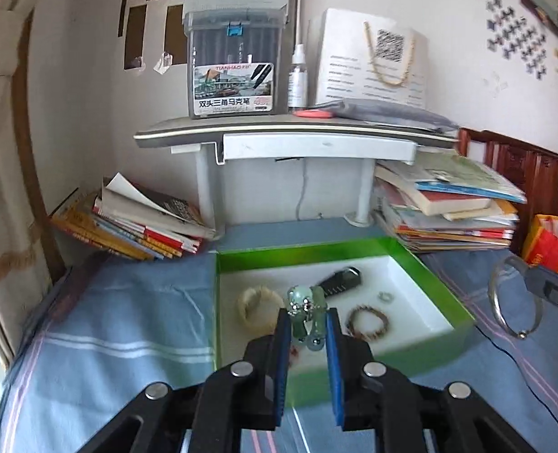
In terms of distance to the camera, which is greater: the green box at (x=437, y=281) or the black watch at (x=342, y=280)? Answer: The black watch.
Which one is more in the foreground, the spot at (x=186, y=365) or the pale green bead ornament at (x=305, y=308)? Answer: The pale green bead ornament at (x=305, y=308).
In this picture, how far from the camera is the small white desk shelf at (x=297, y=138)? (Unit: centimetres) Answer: That's 31cm.
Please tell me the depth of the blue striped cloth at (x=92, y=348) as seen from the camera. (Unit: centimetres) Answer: Somewhere near 29cm.
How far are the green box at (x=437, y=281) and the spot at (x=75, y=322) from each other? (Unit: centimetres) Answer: Somewhere around 52cm.
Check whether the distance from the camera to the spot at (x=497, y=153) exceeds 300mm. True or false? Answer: True
